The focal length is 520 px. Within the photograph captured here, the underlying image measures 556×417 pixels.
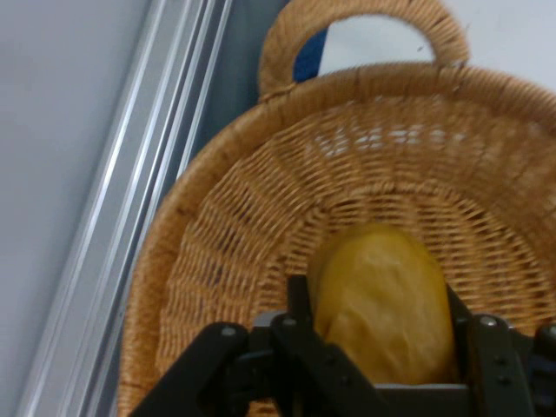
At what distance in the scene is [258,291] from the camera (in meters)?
0.318

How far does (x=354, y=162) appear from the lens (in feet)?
1.040

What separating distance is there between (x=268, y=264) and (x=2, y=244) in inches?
6.43

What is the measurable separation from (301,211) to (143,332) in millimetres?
115

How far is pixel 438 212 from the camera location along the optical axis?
31.9cm

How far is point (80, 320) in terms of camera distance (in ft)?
1.094

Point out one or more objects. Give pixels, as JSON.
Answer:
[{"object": "yellow fruit", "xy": [383, 304]}]

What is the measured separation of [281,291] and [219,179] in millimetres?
77

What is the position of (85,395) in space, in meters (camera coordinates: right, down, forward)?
(-0.116, 0.113, 0.319)

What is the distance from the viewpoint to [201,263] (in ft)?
1.026

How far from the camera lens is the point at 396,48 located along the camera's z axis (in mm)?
366

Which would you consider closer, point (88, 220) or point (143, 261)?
point (143, 261)

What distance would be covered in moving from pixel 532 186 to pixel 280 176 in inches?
5.52

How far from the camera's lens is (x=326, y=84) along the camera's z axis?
0.958ft

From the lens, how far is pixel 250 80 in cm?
38.4

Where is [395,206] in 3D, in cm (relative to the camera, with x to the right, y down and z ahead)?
(7.1, -0.1, 31.9)
